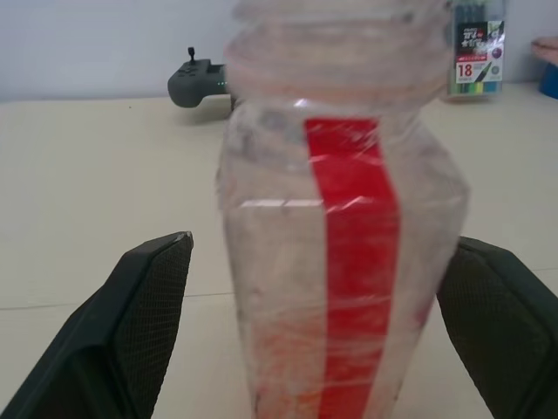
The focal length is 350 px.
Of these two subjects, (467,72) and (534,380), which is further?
(467,72)

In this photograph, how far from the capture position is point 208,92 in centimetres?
37.8

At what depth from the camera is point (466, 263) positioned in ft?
0.258

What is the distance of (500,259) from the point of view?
0.073 metres

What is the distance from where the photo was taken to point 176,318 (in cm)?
8.6

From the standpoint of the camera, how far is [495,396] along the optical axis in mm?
70

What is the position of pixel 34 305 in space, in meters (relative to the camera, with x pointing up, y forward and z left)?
(-0.054, 0.194, 0.140)

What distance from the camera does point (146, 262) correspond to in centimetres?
7.3

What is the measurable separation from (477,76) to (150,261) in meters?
0.512

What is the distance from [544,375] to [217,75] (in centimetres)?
37.6

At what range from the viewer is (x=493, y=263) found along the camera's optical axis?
0.238 feet

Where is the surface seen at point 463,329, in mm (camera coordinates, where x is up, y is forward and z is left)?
(-28, 80, -43)

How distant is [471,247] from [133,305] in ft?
0.241

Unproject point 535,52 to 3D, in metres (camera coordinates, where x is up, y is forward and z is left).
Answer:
(0.232, 0.498, -0.375)

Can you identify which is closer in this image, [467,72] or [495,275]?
[495,275]

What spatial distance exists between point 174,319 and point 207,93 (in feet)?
1.110

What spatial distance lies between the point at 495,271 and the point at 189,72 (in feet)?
1.259

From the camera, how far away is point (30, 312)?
0.623ft

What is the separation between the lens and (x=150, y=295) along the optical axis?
70mm

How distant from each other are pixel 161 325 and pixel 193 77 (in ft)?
1.153
